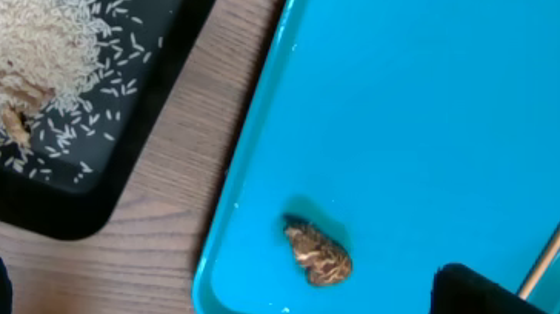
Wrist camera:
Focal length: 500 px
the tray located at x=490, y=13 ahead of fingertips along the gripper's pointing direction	0.25 metres.
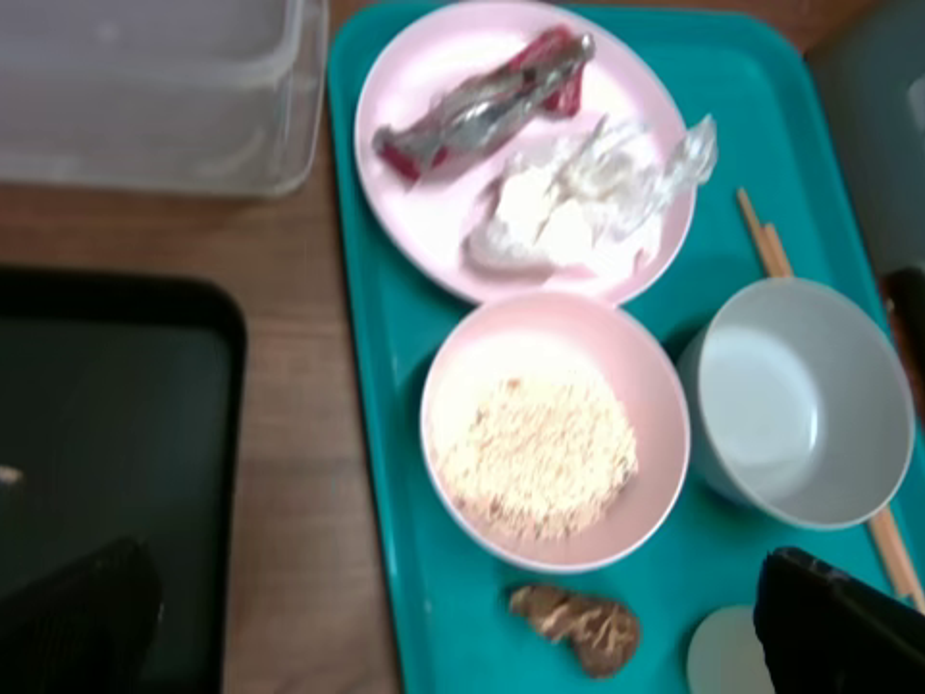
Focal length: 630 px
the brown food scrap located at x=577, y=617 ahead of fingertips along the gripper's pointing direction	0.12 metres.
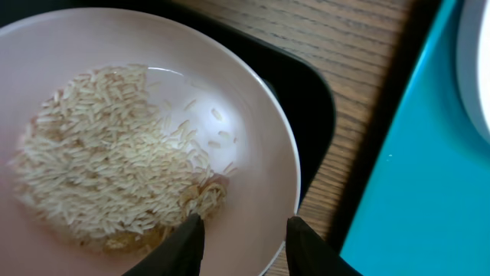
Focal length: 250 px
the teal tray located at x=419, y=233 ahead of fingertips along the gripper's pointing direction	0.06 metres.
